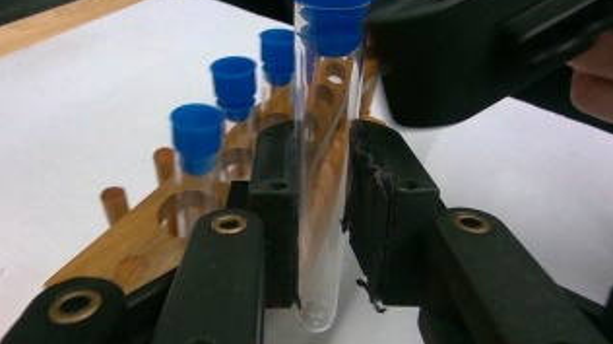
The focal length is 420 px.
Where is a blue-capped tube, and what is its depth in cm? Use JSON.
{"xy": [231, 70], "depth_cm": 14.6}
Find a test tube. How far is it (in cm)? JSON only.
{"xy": [194, 117], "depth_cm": 13.1}
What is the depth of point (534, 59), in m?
0.070
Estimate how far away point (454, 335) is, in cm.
6.6
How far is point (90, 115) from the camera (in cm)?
32.2
